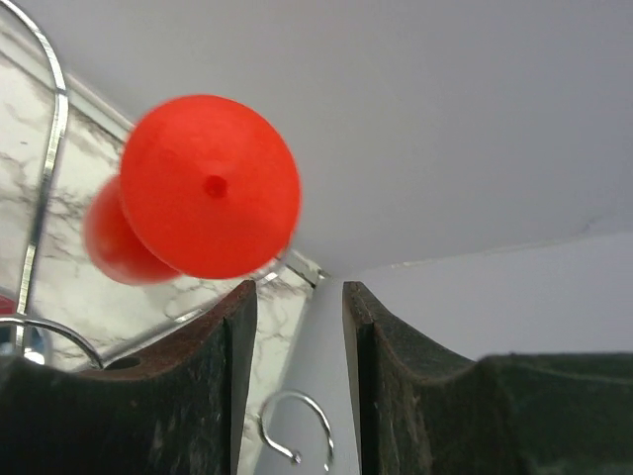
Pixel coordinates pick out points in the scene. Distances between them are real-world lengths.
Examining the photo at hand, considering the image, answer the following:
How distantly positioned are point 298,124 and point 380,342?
36.5 cm

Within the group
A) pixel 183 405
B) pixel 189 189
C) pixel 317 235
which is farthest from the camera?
pixel 317 235

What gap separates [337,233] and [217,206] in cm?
42.8

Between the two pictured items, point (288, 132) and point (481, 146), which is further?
point (288, 132)

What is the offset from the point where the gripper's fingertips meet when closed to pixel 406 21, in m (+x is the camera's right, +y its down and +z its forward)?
(0.075, -0.187, 0.149)

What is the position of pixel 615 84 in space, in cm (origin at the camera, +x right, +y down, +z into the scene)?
(22.5, -11.7, 29.1)

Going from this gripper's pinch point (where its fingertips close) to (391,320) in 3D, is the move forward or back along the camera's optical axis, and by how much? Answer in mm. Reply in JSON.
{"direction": "back", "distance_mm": 48}

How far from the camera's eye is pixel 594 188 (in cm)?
37.5

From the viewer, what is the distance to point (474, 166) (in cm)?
39.8

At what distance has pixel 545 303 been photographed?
0.424 m

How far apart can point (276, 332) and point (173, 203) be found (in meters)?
0.465

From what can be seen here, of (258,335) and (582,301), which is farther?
(258,335)

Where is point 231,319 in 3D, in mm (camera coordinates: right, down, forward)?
(-23, 21, 103)

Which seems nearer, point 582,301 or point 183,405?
point 183,405

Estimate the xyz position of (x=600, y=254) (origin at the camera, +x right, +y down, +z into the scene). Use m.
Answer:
(0.303, 0.017, 0.412)

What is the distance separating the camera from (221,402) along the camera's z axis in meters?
0.091

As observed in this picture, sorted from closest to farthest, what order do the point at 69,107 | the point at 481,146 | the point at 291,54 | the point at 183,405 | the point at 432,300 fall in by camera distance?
the point at 183,405 → the point at 291,54 → the point at 481,146 → the point at 69,107 → the point at 432,300

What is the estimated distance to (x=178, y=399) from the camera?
63 mm

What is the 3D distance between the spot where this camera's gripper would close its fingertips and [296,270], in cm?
49.4

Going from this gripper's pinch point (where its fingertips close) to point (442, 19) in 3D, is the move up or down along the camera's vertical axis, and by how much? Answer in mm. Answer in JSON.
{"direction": "up", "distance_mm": 183}

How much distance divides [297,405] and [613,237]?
46.2cm

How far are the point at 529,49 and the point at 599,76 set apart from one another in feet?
0.186

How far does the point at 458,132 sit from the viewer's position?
36.9cm

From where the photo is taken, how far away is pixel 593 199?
38.5 cm

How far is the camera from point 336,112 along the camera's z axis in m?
0.392

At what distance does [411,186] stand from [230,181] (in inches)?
12.76

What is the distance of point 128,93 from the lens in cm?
45.2
